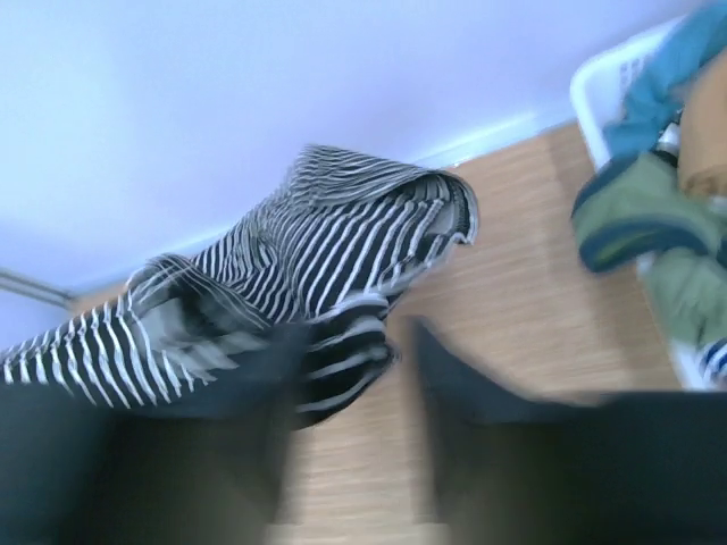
Can you tell me which way the gripper should slide sideways to avoid the cloth at <654, 95>? Answer: Left.
As the camera sees it, how much left or right, up or down, and forward or back does the basket at <599, 84> need to travel to get to the cloth at <654, 95>? Give it in mm. Answer: Right: 34mm, down: 21mm and back: 27mm.
